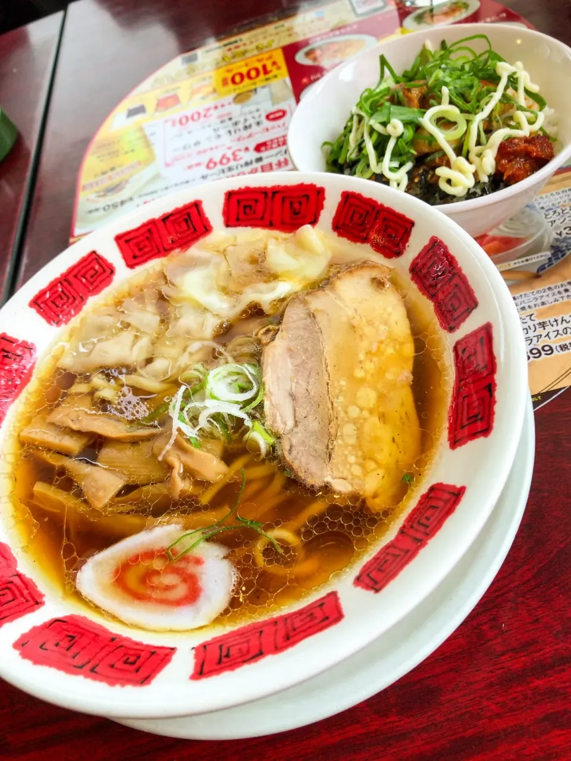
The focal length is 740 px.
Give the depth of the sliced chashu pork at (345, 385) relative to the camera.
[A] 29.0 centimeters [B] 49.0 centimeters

A

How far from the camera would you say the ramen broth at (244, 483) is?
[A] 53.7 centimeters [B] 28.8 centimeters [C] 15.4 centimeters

B

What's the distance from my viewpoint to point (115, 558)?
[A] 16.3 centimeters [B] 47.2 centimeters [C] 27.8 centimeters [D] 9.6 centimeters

C

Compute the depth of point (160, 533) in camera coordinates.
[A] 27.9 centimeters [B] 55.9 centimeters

A

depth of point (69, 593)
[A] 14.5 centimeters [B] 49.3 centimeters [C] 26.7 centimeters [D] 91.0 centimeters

C

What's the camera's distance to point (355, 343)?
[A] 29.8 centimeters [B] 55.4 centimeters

A

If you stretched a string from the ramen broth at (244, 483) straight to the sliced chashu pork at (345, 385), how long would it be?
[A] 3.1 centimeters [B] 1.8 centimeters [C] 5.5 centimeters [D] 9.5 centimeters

C

